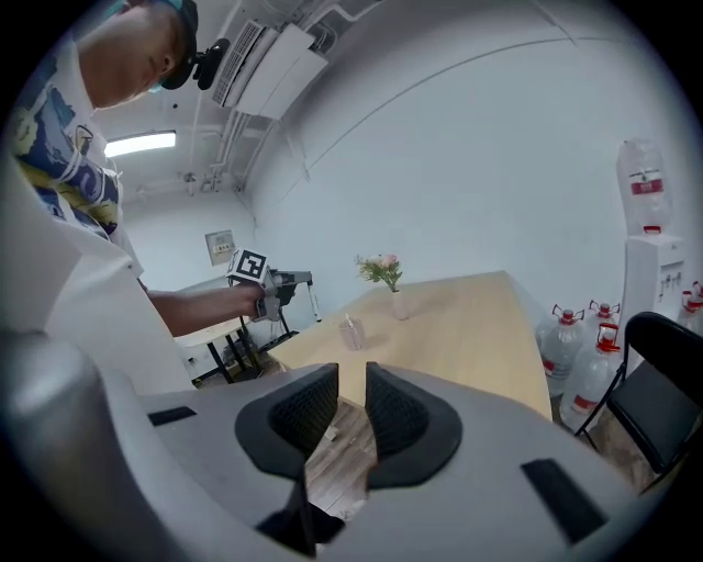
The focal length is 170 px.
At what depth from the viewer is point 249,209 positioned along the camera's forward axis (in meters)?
2.717

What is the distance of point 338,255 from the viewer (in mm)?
1641

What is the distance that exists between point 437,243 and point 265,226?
2.597 meters

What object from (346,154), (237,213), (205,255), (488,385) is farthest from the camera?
(237,213)

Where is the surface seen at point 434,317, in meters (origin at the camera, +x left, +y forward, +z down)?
(-0.321, 0.608, 0.145)

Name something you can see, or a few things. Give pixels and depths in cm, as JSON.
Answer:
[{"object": "pen holder", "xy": [353, 330], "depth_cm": 55.3}]

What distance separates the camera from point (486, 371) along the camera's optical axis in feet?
0.926

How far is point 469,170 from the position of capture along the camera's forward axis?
0.750 meters

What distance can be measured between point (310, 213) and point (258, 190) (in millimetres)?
1480

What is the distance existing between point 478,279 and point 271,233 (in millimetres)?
2664

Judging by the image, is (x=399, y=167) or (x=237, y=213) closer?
(x=399, y=167)

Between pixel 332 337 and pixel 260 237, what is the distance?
2.723 metres

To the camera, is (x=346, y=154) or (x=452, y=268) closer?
(x=452, y=268)

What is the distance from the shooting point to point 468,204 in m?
0.823

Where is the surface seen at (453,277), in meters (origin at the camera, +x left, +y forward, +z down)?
(-0.671, 1.014, -0.026)

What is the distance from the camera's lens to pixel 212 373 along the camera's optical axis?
202.5cm

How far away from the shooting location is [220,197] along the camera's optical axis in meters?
2.375

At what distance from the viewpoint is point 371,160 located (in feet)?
3.660
